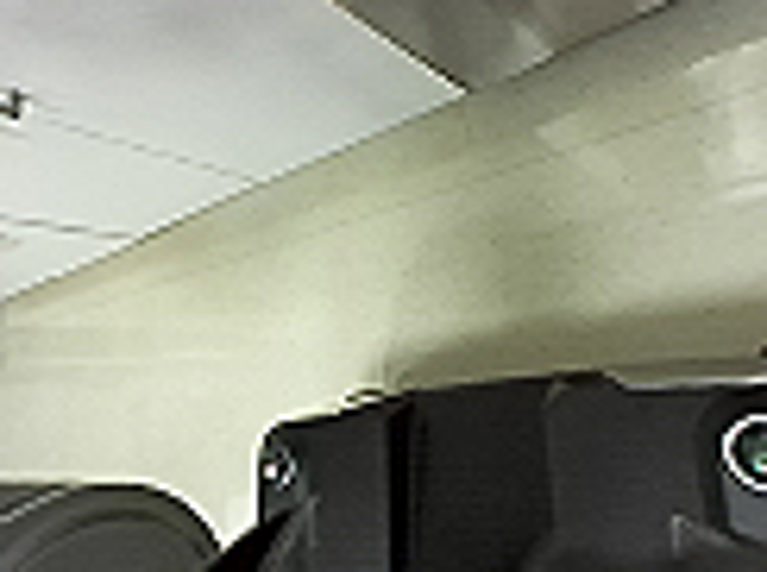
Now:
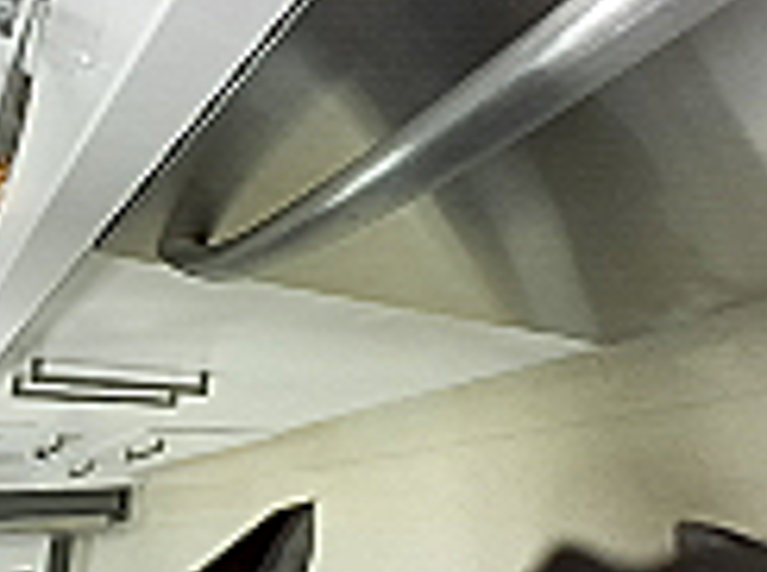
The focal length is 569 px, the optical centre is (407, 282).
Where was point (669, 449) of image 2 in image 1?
[523, 201]
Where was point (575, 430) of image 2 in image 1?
[437, 197]
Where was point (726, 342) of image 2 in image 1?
[585, 89]
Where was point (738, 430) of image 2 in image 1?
[587, 175]
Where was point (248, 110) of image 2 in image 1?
out of view
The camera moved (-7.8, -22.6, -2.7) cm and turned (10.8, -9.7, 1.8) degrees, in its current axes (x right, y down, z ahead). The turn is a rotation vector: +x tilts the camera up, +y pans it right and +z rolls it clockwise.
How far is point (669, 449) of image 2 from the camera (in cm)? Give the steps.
In image 1: (523, 201)
Lens distortion: small
Without the rotation = (523, 201) rotated by (-10.8, 9.7, -1.8) degrees = (625, 302)
Parallax in y = 302 - 449 = -147 px
Pixels from centre = 302 - 282 = 20 px
Depth = (focal length × move down - pixels from centre × move ahead) / parallax = (569 × (-22.6) - 20 × (-2.7)) / (-147) = (-12859.4 - (-54)) / (-147) = -12805.4 / (-147) = 87.1 cm
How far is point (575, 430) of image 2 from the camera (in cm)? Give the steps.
In image 1: (437, 197)
Lens distortion: small
Without the rotation = (437, 197) rotated by (-10.8, 9.7, -1.8) degrees = (534, 302)
Parallax in y = 302 - 430 = -128 px
Pixels from centre = 302 - 282 = 20 px
Depth = (focal length × move down - pixels from centre × move ahead) / parallax = (569 × (-22.6) - 20 × (-2.7)) / (-128) = (-12859.4 - (-54)) / (-128) = -12805.4 / (-128) = 100.0 cm
